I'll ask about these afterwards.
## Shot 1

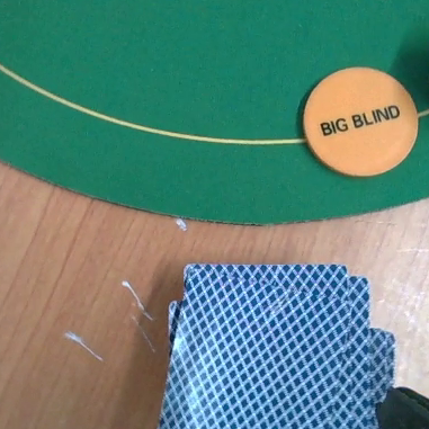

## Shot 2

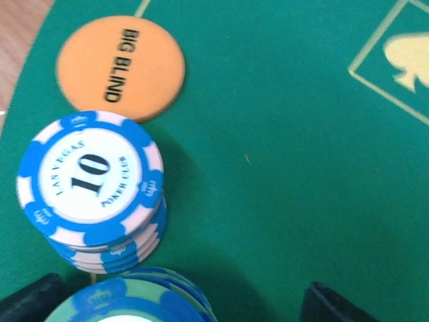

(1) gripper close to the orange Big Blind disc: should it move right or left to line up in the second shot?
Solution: left
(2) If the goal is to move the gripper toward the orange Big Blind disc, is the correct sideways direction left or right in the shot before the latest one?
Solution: right
